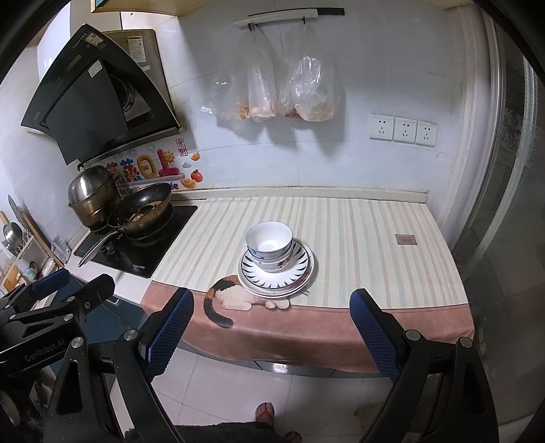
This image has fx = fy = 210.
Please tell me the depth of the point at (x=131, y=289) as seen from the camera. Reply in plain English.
The photo places the point at (x=131, y=289) at a depth of 62.5 cm.
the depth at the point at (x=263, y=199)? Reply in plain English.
The photo places the point at (x=263, y=199) at a depth of 93.7 cm.
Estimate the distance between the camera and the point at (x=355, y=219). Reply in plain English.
Measured from the camera, the point at (x=355, y=219) is 76.6 cm away.
